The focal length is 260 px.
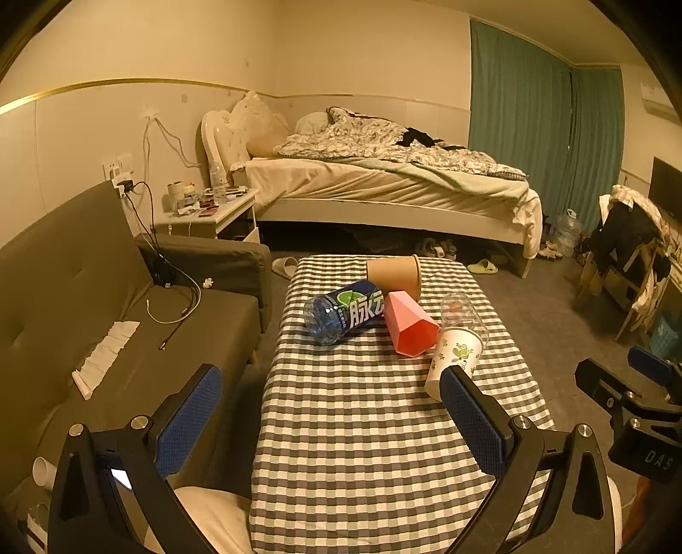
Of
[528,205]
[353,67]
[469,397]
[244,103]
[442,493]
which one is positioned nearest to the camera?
[469,397]

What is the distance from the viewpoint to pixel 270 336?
1.083 metres

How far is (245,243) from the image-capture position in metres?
0.831

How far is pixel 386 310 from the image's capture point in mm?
398

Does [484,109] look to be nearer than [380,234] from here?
No

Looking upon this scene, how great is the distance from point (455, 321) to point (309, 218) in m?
1.272

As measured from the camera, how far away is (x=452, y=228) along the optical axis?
1.398m

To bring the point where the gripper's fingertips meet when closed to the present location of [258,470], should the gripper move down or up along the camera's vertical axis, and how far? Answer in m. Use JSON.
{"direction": "down", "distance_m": 0.159}

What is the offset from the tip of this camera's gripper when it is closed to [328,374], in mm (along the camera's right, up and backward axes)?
(-3, -76, -211)

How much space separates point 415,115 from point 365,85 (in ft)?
2.041

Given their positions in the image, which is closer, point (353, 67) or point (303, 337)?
point (303, 337)

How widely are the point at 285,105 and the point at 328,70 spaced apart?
63.7 centimetres

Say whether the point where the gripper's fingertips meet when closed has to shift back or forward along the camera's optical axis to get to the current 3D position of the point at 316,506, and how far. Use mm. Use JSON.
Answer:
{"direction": "forward", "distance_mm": 68}

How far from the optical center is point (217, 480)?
57.4 cm

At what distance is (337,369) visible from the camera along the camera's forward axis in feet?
1.143

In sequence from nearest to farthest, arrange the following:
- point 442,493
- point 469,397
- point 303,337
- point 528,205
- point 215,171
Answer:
1. point 469,397
2. point 442,493
3. point 303,337
4. point 215,171
5. point 528,205

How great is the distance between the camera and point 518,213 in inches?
49.26

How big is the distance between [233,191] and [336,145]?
684 millimetres

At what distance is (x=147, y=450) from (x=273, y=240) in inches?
70.59

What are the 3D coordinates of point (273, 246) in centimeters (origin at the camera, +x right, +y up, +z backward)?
(-39.0, 31.1, -172.7)

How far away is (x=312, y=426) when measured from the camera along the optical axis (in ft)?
0.916

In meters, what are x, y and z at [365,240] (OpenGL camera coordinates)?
(0.233, 0.355, -1.774)

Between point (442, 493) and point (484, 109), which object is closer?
point (442, 493)

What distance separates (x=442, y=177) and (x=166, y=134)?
1.475m

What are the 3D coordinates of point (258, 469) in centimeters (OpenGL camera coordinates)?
(-7.9, -19.3, -23.0)

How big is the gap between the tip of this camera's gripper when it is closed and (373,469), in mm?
194

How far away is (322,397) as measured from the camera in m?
0.313
